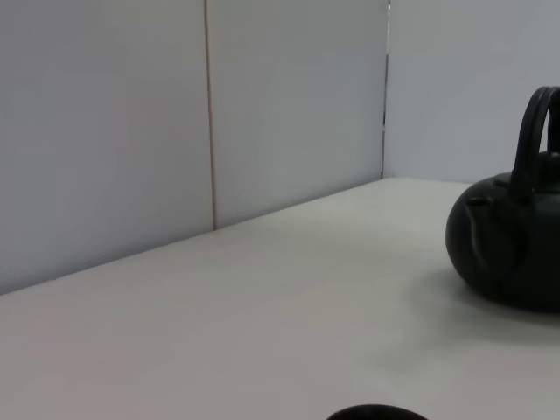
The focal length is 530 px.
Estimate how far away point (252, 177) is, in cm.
65.0
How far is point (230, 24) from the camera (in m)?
0.586
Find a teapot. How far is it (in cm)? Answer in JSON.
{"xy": [502, 232], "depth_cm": 34.0}
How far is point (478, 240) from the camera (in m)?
0.342
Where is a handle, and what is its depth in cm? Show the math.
Position in the image: (545, 100)
Edges: (528, 200), (550, 87)
Span in the image = √((550 − 528)² + (200 − 87)²) = 115 px
Real span ≈ 8.3 cm
Distance from the camera = focal length × real span ÷ span in the image = 530 × 8.3 ÷ 115 = 38.3 cm
